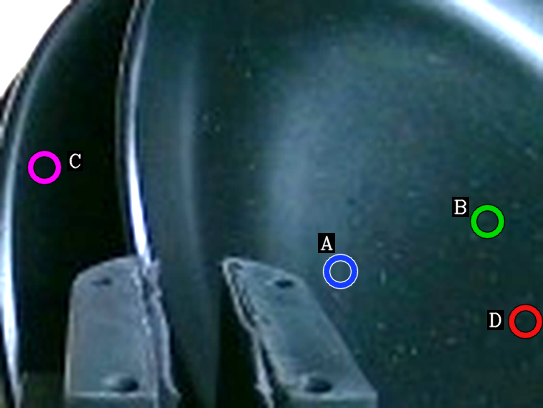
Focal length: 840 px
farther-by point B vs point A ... 3.7cm
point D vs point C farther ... point D
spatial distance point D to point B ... 2.7cm
